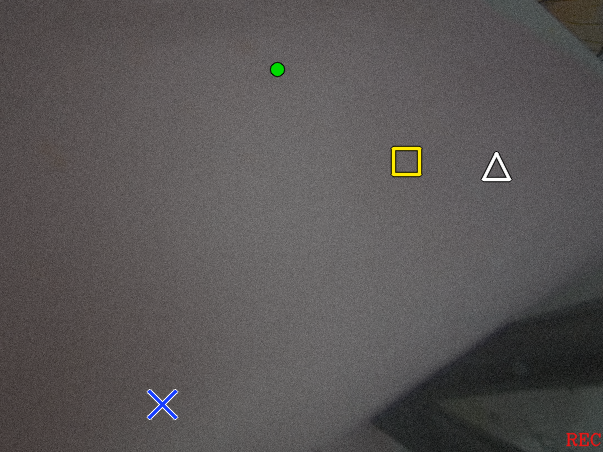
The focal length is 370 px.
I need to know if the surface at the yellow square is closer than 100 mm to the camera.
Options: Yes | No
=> Yes
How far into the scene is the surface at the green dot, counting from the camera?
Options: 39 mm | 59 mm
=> 59 mm
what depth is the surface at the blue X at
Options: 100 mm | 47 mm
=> 47 mm
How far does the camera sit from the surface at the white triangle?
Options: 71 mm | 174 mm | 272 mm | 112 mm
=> 71 mm
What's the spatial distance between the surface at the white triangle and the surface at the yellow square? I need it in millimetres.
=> 17 mm
